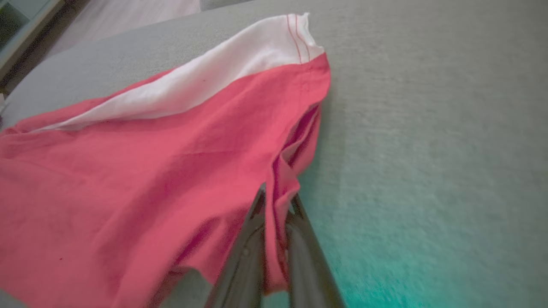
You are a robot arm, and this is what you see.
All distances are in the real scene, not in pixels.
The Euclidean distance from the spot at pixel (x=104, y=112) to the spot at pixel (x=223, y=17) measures 16.6 cm.
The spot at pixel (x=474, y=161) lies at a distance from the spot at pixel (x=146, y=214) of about 17.2 cm.
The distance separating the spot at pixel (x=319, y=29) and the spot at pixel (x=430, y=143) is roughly 12.9 cm.
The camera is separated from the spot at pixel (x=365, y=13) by 16.8 cm.
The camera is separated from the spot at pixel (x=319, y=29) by 17.3 cm.
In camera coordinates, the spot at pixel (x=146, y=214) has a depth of 11.7 cm.
